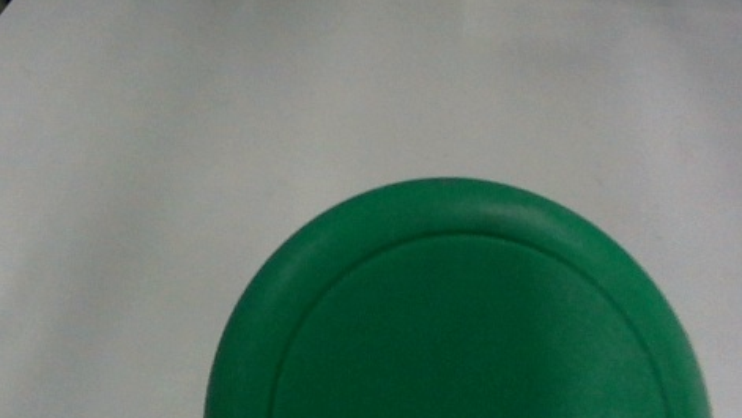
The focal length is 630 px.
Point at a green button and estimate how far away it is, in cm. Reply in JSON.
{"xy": [460, 384], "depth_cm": 7.0}
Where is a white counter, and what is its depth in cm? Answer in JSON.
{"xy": [128, 126], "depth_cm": 42.5}
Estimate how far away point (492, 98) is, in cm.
43.4
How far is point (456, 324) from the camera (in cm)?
7.1
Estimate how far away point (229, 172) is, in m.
0.40
